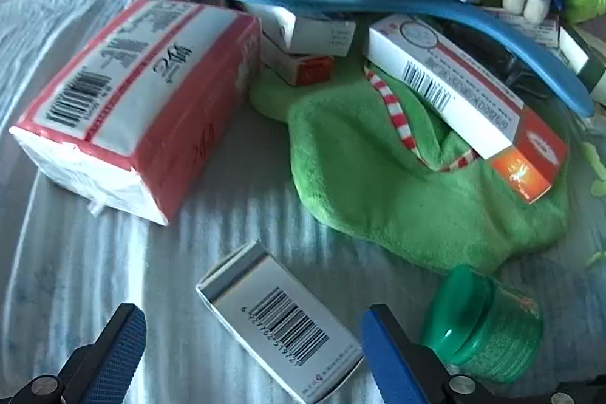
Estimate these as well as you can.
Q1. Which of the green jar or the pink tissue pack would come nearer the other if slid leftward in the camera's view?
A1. The green jar

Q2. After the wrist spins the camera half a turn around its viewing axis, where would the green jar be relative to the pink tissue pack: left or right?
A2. Left

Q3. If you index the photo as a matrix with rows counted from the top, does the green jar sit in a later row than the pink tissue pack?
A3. Yes

